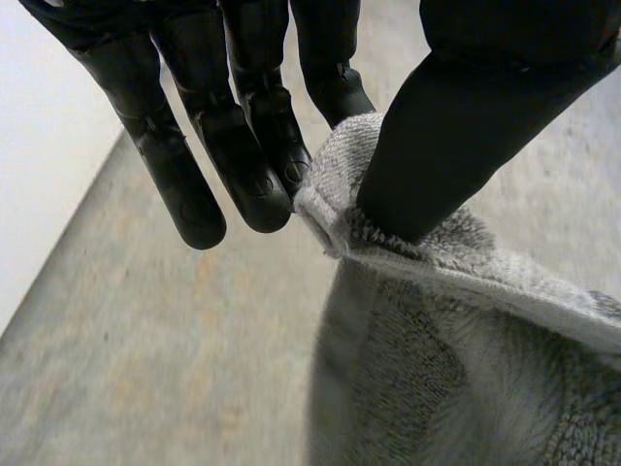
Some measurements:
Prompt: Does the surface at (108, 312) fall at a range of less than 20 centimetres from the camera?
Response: No.

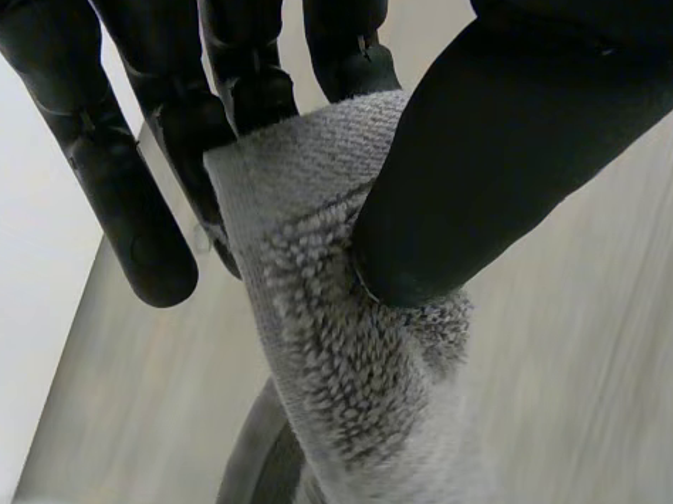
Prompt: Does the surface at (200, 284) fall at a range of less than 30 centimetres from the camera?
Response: No.

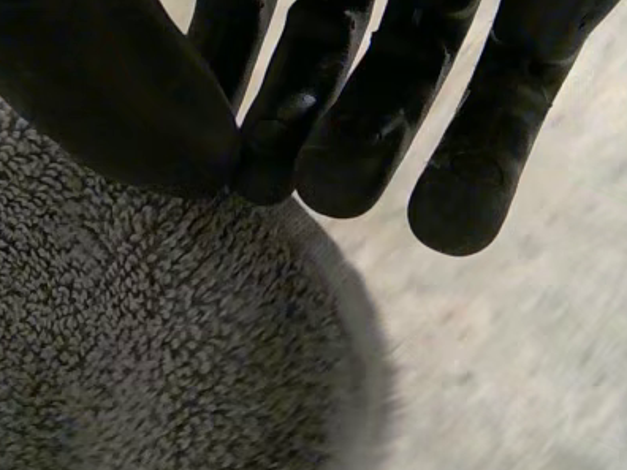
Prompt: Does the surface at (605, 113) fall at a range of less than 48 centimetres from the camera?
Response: No.

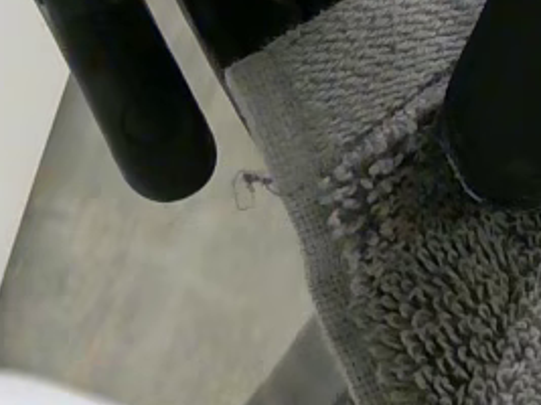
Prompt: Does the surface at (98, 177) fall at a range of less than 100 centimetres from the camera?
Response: Yes.

